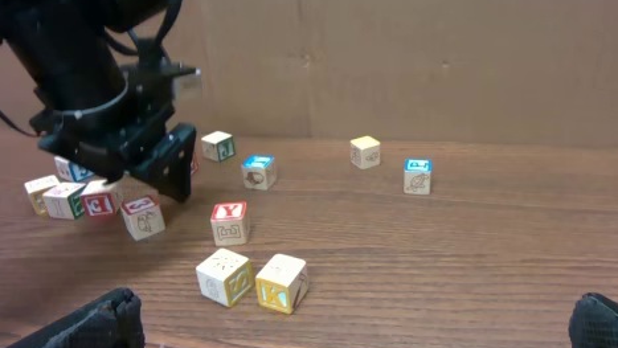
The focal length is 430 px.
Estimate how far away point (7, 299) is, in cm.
35.5
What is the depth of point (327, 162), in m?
0.574
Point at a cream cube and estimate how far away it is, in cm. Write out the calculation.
Pixel: (225, 270)
Endpoints: (206, 295), (244, 257)
Apparent span = sqrt((244 - 206)^2 + (295 - 257)^2) = 54 px
Actual span: about 4.3 cm
Distance from the camera = focal length * actual span / apparent span = 430 * 4.3 / 54 = 34.2 cm
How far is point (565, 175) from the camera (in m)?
0.530
